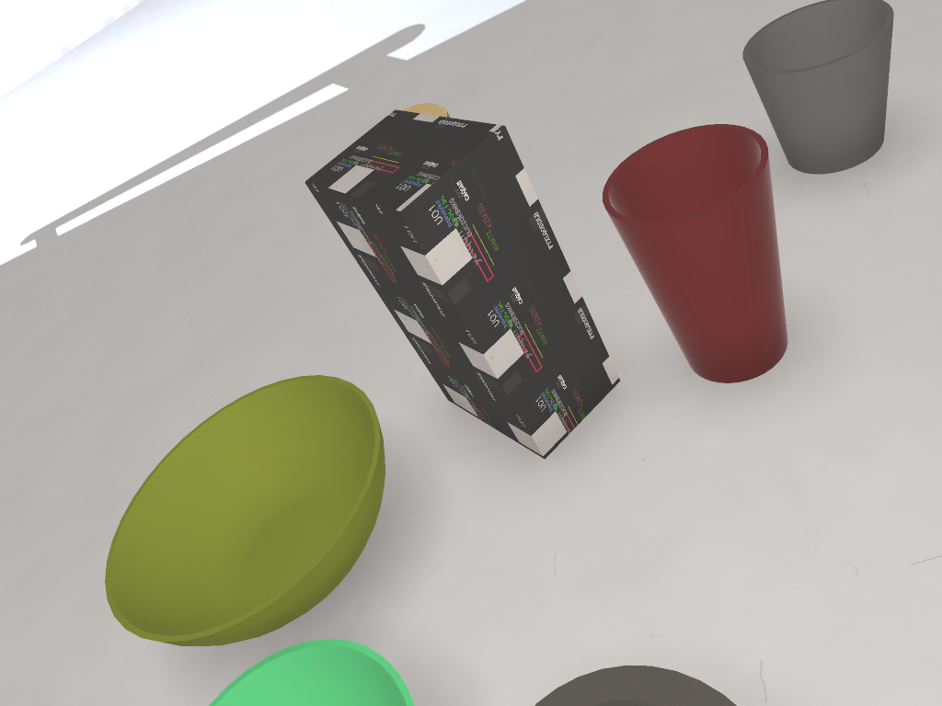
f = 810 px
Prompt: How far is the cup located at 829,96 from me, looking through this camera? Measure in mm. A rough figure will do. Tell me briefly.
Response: Maybe 450 millimeters.

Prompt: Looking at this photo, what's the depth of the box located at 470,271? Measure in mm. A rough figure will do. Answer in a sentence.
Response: Its depth is about 358 millimeters.

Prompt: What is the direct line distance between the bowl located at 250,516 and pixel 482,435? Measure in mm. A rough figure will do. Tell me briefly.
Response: 150 millimeters or so.

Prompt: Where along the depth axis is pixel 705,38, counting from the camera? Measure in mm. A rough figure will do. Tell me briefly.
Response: Somewhere near 690 millimeters.

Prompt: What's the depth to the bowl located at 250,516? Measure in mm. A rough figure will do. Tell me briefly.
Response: 485 millimeters from the camera.

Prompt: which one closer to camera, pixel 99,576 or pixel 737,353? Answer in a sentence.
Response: The nearer one is pixel 737,353.

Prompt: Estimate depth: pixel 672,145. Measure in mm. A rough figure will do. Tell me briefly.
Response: Roughly 386 millimeters from the viewpoint.

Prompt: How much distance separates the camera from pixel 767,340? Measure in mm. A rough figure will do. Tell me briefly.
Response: Approximately 391 millimeters.

